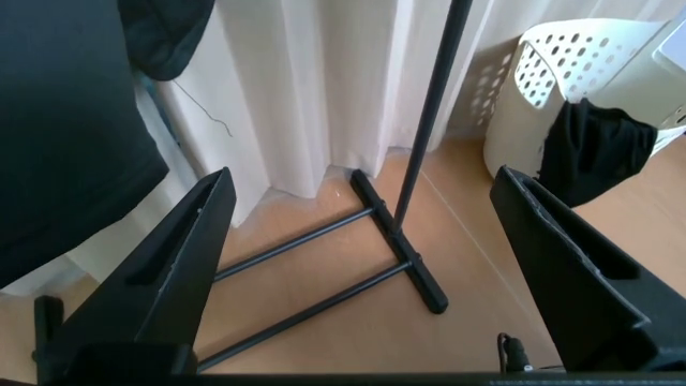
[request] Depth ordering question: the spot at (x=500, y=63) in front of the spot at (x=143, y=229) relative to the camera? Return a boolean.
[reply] false
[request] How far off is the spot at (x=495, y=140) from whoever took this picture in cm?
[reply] 89.6 centimetres
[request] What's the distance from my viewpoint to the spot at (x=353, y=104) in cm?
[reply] 74.5 centimetres
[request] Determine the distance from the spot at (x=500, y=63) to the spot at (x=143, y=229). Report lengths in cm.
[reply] 92.9 centimetres
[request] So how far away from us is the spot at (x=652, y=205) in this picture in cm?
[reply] 92.2 centimetres
